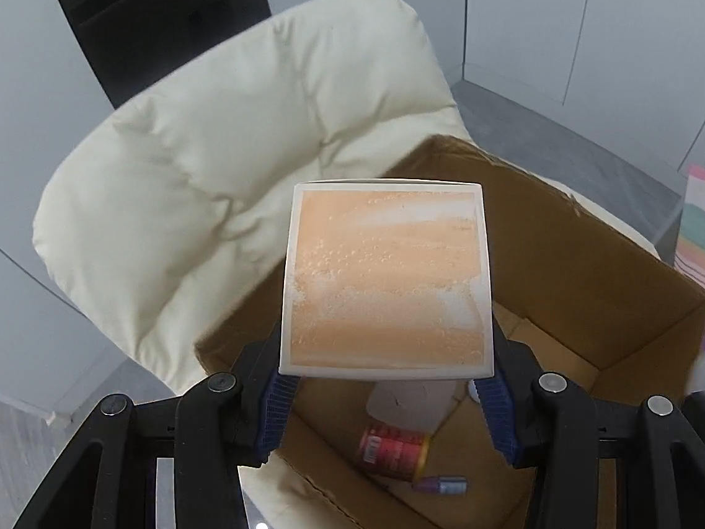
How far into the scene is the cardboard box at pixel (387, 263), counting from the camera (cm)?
9.3

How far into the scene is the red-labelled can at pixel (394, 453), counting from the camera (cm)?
29.4

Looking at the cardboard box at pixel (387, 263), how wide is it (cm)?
5.1

